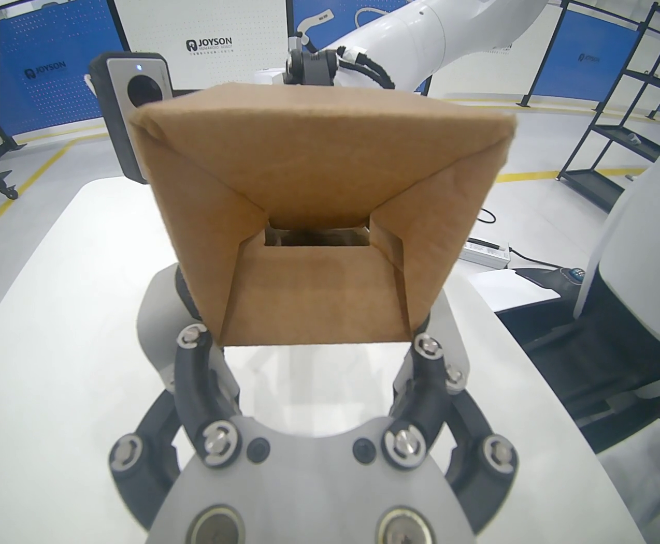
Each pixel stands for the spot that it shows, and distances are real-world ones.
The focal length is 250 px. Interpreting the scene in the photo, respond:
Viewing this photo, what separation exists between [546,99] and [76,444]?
16.014ft

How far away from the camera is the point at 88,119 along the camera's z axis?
7.127 ft

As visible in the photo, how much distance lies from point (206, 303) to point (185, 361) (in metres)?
0.019

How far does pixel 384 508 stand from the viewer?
49 mm

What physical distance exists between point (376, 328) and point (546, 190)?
90.60 inches

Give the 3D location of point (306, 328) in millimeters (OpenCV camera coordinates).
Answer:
(-9, 22, 96)

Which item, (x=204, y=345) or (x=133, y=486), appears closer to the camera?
(x=133, y=486)

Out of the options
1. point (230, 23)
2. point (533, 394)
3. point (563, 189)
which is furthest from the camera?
point (230, 23)

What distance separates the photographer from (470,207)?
0.066 meters

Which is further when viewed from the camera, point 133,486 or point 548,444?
point 548,444

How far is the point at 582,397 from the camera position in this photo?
0.509 meters

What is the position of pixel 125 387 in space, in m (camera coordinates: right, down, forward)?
(-0.190, 0.107, 0.209)

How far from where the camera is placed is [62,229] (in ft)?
1.138

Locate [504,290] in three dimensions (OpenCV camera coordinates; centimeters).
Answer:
(45.0, 4.8, 64.8)

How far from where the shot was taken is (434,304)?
0.353 ft

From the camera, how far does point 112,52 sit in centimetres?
10.6

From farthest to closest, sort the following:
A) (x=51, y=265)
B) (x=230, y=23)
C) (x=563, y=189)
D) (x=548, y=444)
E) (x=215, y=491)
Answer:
(x=230, y=23) > (x=563, y=189) > (x=51, y=265) > (x=548, y=444) > (x=215, y=491)

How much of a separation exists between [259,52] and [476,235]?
8.100 feet

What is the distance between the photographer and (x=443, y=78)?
2902mm

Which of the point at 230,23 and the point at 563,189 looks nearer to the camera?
the point at 563,189

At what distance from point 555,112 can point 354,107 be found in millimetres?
4492

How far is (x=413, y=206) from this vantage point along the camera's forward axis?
74 mm

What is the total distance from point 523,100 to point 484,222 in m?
3.010
